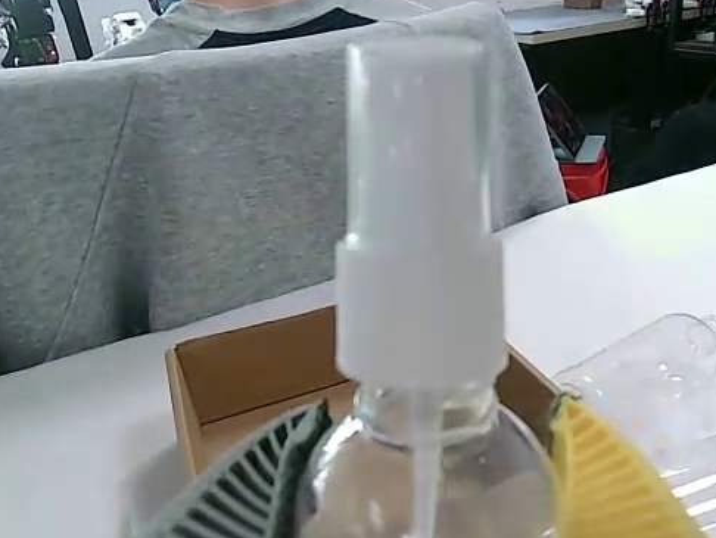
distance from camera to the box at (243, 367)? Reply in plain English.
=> The box at (243, 367) is at a depth of 392 millimeters.
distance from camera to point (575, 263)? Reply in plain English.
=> Point (575, 263) is at a depth of 514 millimeters.
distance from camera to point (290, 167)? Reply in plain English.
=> Point (290, 167) is at a depth of 487 millimeters.
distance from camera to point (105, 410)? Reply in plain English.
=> Point (105, 410) is at a depth of 438 millimeters.
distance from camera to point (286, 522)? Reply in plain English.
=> Point (286, 522) is at a depth of 95 millimeters.
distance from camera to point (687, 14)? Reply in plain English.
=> Point (687, 14) is at a depth of 1819 millimeters.
